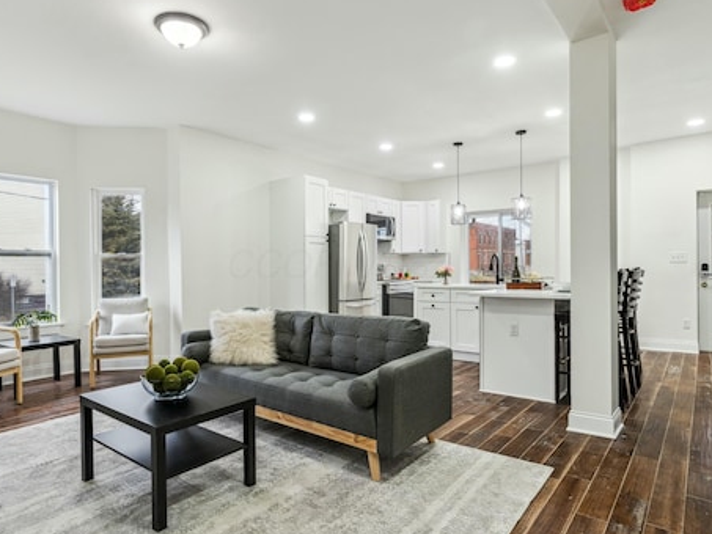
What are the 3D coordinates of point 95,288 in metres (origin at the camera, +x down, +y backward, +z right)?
(0.24, -5.23, -2.98)

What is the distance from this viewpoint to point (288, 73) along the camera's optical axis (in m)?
3.84

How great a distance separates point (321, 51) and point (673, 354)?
5598 mm

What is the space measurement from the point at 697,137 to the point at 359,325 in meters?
5.35

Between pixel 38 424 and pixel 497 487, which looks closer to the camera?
pixel 497 487

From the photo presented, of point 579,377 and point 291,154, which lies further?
point 291,154

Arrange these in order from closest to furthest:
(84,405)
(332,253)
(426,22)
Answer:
(84,405) → (426,22) → (332,253)

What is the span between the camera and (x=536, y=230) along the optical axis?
7.43m

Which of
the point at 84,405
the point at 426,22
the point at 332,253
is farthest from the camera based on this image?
the point at 332,253

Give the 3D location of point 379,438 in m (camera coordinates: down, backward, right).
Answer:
(0.93, -2.59, 0.12)

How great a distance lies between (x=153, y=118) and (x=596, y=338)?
4626 millimetres

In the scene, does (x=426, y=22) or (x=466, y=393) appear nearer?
(x=426, y=22)

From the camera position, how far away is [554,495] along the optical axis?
8.19 ft

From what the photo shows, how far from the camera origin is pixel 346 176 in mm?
7659

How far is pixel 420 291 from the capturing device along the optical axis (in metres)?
6.14

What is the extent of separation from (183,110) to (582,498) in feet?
15.1

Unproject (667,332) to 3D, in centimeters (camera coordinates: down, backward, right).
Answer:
(83, -628, 394)

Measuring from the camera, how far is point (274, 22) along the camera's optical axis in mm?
3028

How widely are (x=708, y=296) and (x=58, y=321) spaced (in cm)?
774

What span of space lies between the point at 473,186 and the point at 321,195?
3.04 meters

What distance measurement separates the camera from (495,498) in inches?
96.5

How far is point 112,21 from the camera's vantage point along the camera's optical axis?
2.91 meters

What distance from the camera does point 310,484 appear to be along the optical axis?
2.55 metres
